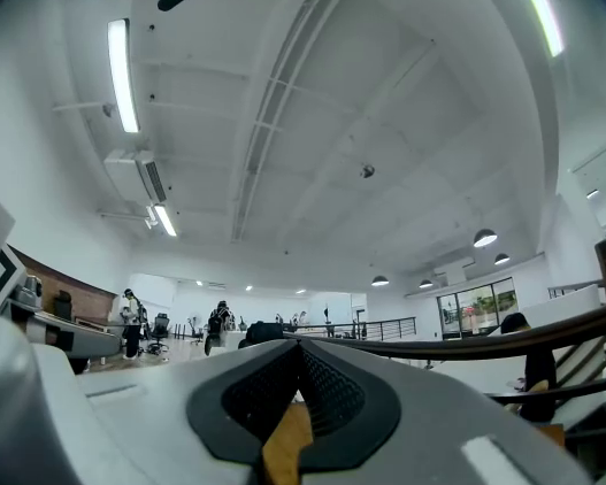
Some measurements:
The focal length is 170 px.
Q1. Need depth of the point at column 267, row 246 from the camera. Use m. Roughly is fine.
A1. 5.13 meters

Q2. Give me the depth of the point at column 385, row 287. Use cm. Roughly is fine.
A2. 588 centimeters

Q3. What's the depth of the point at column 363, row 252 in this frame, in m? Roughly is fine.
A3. 5.58 meters

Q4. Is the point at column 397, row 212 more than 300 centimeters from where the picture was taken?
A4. yes

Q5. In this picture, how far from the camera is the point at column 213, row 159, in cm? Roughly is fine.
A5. 255 centimeters

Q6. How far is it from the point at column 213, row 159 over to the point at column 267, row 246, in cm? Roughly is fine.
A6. 301 centimeters

